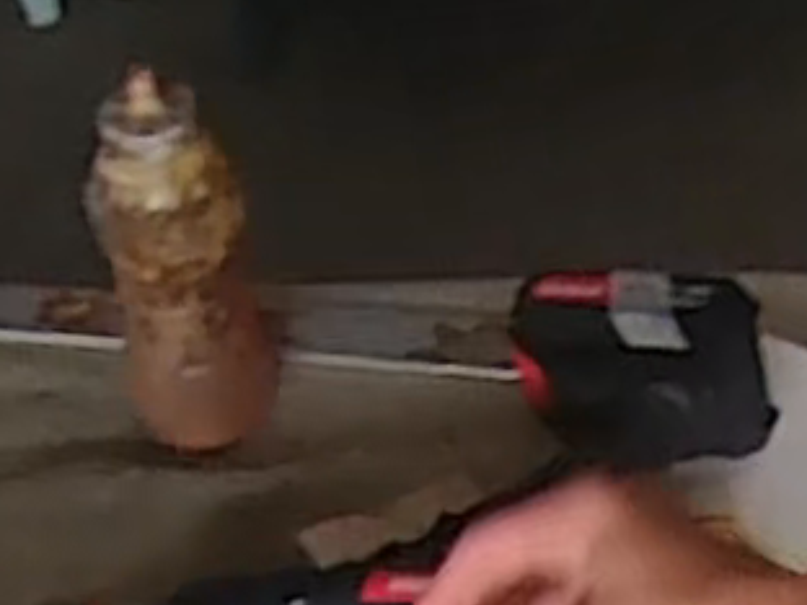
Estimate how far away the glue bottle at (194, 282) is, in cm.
78.6
